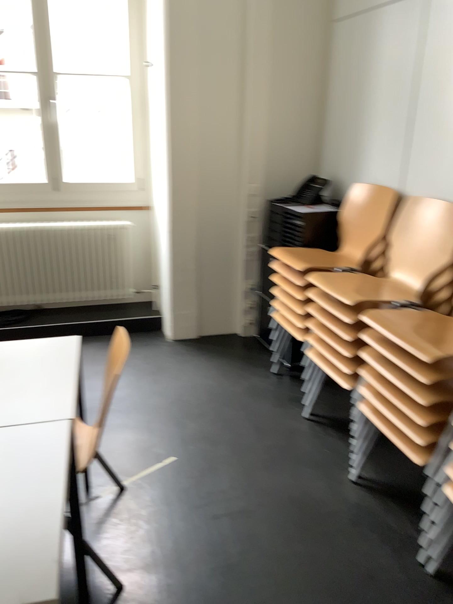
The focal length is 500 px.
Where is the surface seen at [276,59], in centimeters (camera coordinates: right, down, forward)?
(33, -154, 328)

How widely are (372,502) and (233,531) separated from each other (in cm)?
64

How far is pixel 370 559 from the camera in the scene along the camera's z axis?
1915 millimetres

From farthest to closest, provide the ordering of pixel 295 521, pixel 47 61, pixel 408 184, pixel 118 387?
1. pixel 47 61
2. pixel 118 387
3. pixel 408 184
4. pixel 295 521

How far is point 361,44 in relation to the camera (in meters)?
2.88

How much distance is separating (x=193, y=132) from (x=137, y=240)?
104 cm

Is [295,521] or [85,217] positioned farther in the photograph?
[85,217]

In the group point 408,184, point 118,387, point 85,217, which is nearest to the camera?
point 408,184

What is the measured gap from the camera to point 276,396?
119 inches

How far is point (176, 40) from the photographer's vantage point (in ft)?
10.2

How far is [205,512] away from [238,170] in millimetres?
2196

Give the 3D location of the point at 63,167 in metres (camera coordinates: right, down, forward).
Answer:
(-1.18, -0.93, 3.65)

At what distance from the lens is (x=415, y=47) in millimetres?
2447

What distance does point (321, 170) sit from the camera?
3.58 metres

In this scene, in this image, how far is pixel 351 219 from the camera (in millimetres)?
2906

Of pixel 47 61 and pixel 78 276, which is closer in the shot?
pixel 47 61

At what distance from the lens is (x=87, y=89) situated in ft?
11.5

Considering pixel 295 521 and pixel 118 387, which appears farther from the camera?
pixel 118 387

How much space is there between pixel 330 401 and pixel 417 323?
922mm

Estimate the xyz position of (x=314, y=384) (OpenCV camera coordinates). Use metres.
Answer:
(0.48, 0.49, 2.74)

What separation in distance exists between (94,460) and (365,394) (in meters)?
1.27

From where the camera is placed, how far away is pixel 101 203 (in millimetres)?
3811

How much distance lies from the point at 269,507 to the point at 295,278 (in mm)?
1109
